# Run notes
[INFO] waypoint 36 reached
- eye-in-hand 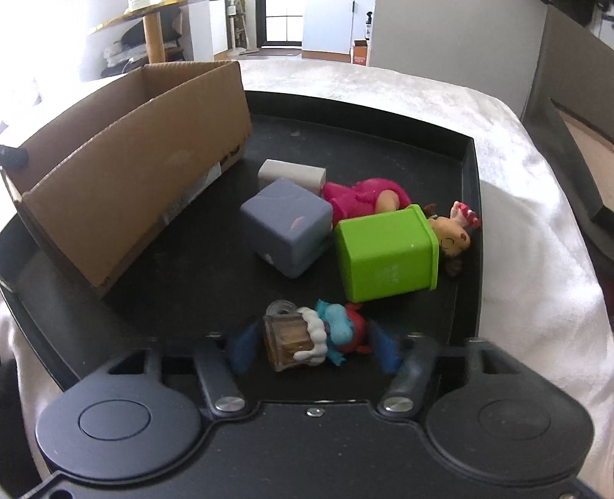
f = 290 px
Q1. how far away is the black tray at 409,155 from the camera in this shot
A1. Roughly 26.8 cm.

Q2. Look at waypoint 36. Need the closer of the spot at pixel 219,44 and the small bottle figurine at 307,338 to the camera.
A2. That's the small bottle figurine at 307,338.

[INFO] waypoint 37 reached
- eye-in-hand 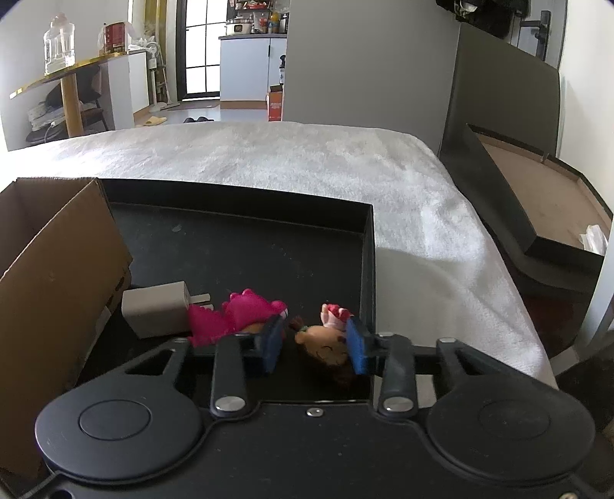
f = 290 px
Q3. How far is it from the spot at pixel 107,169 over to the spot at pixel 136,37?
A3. ~286.6 cm

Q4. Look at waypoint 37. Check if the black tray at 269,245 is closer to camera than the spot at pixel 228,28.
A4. yes

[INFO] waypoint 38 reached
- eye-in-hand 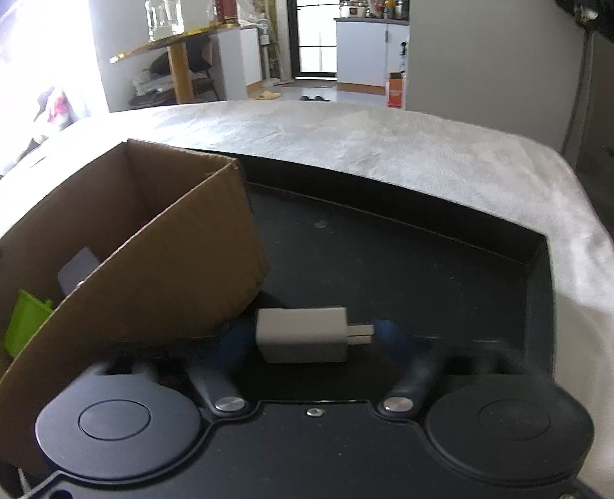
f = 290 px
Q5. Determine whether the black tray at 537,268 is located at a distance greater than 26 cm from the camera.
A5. no

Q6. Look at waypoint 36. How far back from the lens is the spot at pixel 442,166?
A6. It's about 26.0 cm away.

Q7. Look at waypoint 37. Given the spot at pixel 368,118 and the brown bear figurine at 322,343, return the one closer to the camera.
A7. The brown bear figurine at 322,343.

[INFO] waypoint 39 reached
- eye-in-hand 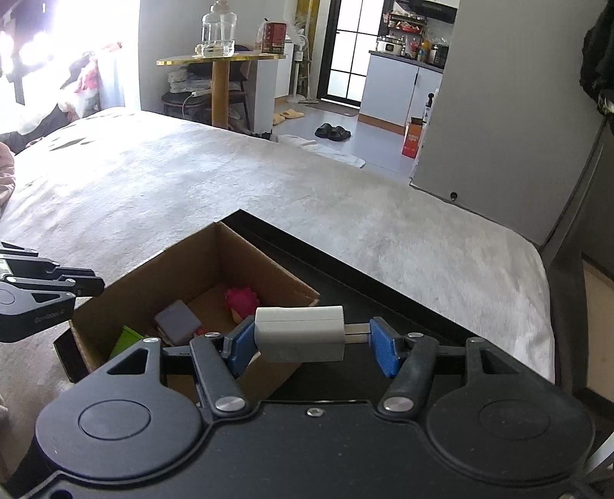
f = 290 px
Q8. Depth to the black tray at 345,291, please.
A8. That's 37.1 cm.

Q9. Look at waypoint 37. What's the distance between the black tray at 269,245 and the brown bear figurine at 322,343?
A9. The distance is about 13.4 cm.

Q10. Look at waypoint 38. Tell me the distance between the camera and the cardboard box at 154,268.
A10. Approximately 10.5 cm.

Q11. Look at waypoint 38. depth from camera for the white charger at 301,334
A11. Depth: 13.4 cm.

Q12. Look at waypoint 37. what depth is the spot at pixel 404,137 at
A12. The camera is 52.3 cm from the spot at pixel 404,137.

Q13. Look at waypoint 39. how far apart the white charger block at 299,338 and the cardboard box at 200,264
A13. Around 22.2 cm.

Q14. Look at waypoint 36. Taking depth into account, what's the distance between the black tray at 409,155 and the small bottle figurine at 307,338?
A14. Looks like 22.4 cm.

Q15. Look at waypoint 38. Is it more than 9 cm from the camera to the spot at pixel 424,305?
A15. yes

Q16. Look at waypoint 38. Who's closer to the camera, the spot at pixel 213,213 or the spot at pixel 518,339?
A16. The spot at pixel 213,213 is closer to the camera.

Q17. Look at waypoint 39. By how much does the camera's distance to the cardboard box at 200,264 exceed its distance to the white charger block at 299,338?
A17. 18.4 cm.

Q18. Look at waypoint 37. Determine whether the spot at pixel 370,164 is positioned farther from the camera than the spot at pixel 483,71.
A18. no

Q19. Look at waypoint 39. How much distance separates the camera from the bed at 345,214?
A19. I'd say 53.7 cm.

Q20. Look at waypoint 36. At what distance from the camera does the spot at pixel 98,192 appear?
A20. That's 12.3 cm.

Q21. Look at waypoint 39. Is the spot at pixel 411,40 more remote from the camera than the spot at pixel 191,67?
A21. yes

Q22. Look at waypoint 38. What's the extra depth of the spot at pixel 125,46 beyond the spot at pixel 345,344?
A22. About 93.8 cm further away.

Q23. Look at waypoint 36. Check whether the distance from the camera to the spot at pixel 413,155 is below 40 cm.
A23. yes

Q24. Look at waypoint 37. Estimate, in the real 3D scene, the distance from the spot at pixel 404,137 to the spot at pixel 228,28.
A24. 249.3 cm

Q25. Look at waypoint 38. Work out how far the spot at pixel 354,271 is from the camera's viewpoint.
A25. Estimated at 20.4 cm.

